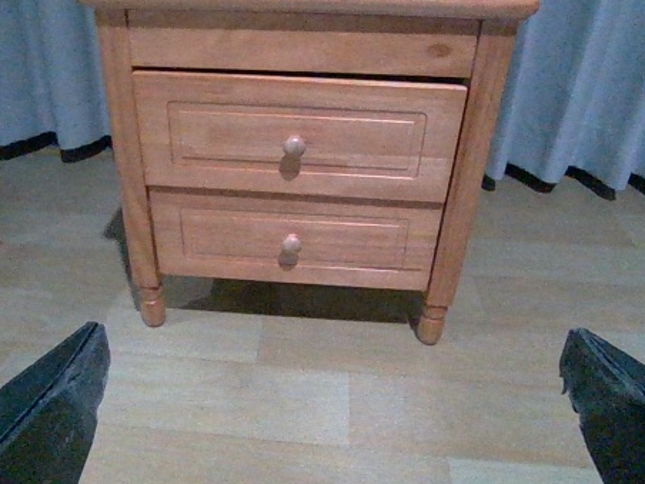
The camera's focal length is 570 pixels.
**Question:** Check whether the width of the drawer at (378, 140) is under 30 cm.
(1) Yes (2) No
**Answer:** 1

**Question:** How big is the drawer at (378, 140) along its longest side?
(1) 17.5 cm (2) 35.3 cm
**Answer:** 2

